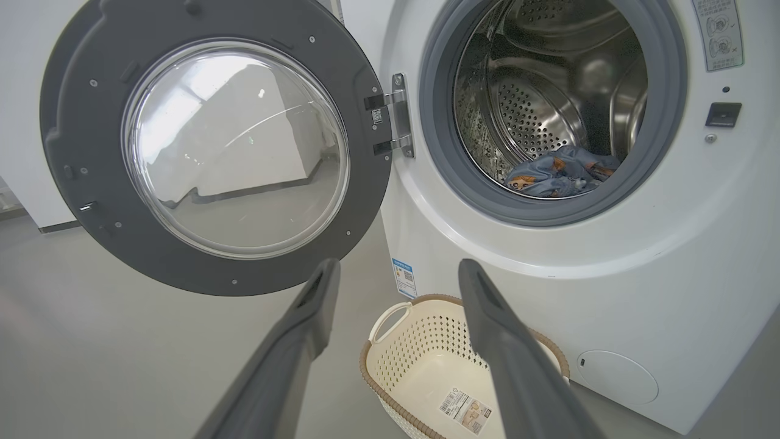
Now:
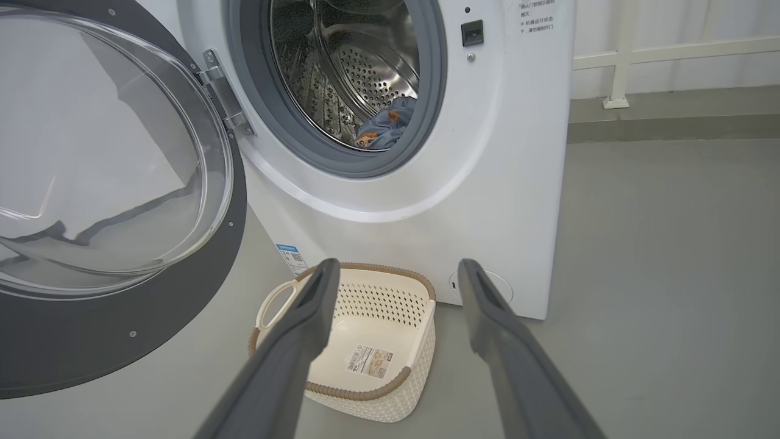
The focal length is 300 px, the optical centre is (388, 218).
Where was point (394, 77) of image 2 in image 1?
[551, 118]
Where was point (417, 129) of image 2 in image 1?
[606, 194]
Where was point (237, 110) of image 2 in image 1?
[406, 132]
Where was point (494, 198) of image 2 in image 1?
[682, 292]
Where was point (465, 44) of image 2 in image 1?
[710, 123]
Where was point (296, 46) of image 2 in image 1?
[464, 74]
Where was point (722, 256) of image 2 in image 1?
out of view
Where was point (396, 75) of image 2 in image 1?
[554, 117]
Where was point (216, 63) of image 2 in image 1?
[401, 87]
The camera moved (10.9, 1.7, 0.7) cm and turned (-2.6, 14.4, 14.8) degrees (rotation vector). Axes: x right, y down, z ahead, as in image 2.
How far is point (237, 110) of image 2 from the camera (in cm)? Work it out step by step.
In image 1: (406, 132)
Lens distortion: small
Without the rotation = (406, 132) rotated by (2.6, -14.4, -14.8) degrees = (305, 123)
Disparity in x = 305 - 237 = 68 px
Pixels from centre = 305 - 388 = -83 px
Depth = (focal length × move right - pixels from centre × move ahead) / disparity = (300 × 10.9 - (-83) × 0.7) / 68 = (3270 - (-58.1)) / 68 = 3328.1 / 68 = 48.9 cm
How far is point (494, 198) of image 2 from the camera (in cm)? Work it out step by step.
In image 1: (682, 292)
Lens distortion: too large to triangulate
Depth ≈ 38.9 cm
